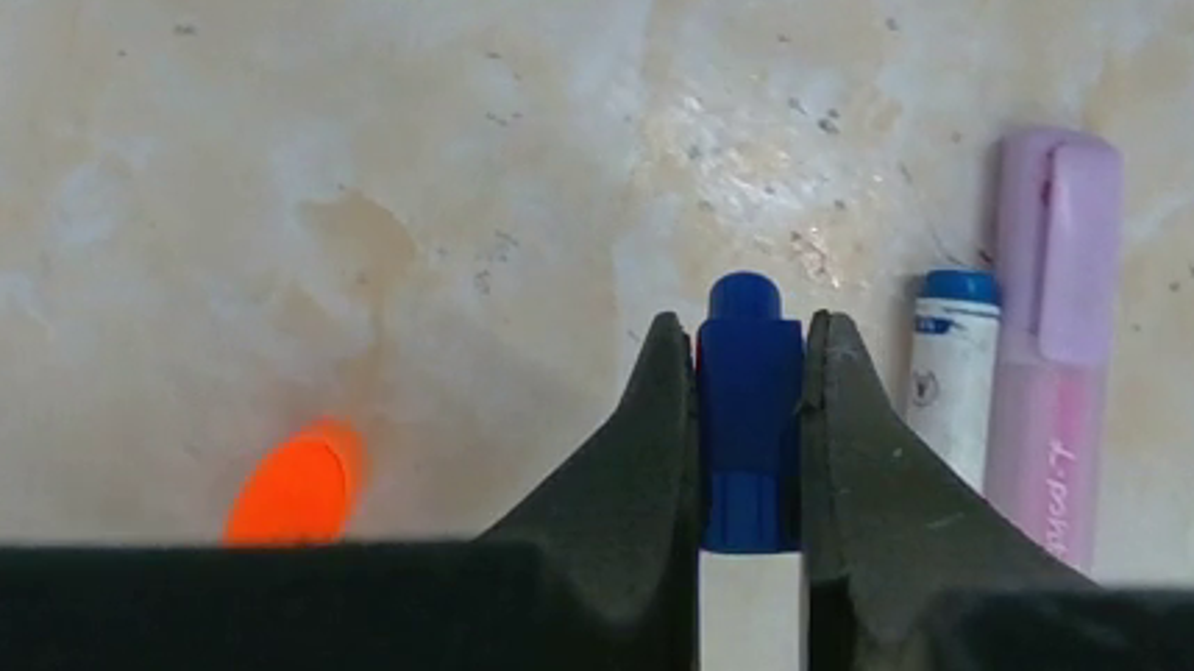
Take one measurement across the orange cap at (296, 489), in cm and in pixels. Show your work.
Actual span ≈ 1.5 cm
Edges: (257, 468), (347, 518)
Span in pixels = √((347 - 257)² + (518 - 468)²) = 103 px
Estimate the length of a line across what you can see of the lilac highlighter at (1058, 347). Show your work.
Actual span ≈ 2.0 cm
Edges: (999, 344), (1107, 351)
Span in pixels = √((1107 - 999)² + (351 - 344)²) = 108 px
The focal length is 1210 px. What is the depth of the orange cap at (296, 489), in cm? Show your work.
Distance = focal length × actual span / span in pixels = 1210 × 1.5 / 103 = 17.6 cm
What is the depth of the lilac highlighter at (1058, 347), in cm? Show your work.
Distance = focal length × actual span / span in pixels = 1210 × 2.0 / 108 = 22.4 cm
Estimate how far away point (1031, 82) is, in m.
0.25
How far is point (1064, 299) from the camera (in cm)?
22.4
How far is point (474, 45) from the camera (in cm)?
21.8
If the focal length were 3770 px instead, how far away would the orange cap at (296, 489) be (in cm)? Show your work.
Distance = focal length × actual span / span in pixels = 3770 × 1.5 / 103 = 54.9 cm
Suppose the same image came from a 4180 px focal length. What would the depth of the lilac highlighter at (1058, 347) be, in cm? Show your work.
Distance = focal length × actual span / span in pixels = 4180 × 2.0 / 108 = 77.4 cm
